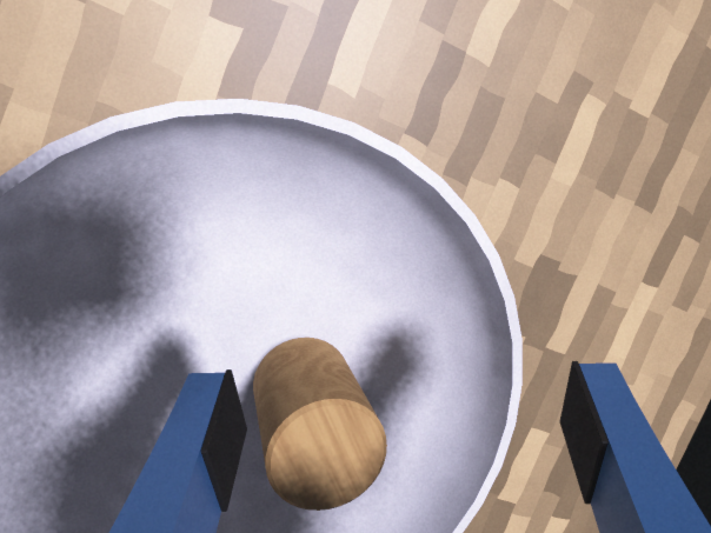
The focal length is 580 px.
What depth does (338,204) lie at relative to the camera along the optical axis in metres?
0.17

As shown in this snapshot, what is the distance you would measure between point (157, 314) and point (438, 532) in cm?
10.4

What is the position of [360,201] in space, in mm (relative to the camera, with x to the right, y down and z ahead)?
(2, -18, 164)

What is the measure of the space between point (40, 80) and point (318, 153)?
0.07 metres

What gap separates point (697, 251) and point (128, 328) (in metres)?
0.20

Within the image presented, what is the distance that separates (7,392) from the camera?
6.07 inches

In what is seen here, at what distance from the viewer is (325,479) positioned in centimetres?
14.4

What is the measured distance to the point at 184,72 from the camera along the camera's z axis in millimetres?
161

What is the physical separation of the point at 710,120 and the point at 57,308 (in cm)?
22.3

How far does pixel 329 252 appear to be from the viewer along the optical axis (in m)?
0.18

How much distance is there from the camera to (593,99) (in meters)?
0.19

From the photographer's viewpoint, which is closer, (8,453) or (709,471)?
(8,453)

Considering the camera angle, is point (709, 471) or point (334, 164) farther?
point (709, 471)

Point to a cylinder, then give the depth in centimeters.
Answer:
[316, 426], 14.0 centimeters

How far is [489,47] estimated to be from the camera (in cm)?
17.9

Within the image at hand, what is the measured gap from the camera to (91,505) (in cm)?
16.9

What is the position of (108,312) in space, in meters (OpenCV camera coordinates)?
(-0.069, 0.013, 0.167)

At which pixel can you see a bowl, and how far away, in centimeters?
(178,285), 17.0 centimeters
